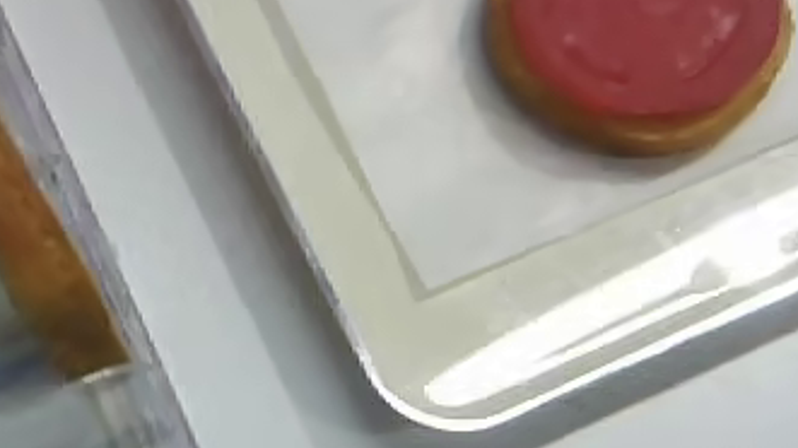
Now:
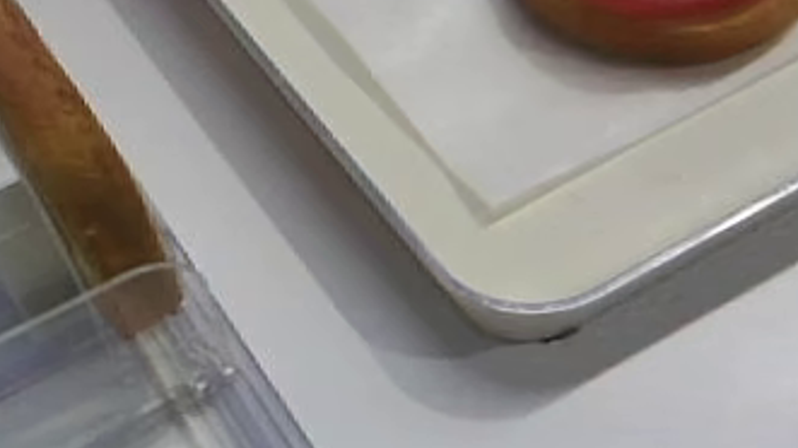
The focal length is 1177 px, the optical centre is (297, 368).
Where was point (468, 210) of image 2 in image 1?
[405, 280]
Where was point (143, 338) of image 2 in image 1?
[88, 379]
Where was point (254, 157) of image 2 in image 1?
[213, 184]
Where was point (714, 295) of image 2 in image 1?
[607, 404]
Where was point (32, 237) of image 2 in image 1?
out of view
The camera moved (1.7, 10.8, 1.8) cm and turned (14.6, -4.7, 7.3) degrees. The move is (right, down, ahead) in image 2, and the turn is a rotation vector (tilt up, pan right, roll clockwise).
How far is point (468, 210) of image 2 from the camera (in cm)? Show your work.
Match in image 1: (405, 280)
Lens distortion: small
Corrected for the turn = (405, 280) rotated by (-14.6, 4.7, -7.3) degrees = (513, 563)
Shift in y = 563 - 210 = 353 px
Pixels from centre = 563 - 368 = 195 px
Depth = (focal length * move down - pixels from centre * move ahead) / shift = (1177 * 10.8 - 195 * 1.8) / 353 = (12711.6 - 351) / 353 = 12360.6 / 353 = 35.0 cm
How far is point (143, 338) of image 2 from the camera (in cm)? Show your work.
Match in image 1: (88, 379)
Lens distortion: small
Corrected for the turn = (88, 379) rotated by (-14.6, 4.7, -7.3) degrees = (203, 705)
Shift in y = 705 - 338 = 367 px
Pixels from centre = 705 - 368 = 337 px
Depth = (focal length * move down - pixels from centre * move ahead) / shift = (1177 * 10.8 - 337 * 1.8) / 367 = (12711.6 - 606.6) / 367 = 12105 / 367 = 33.0 cm
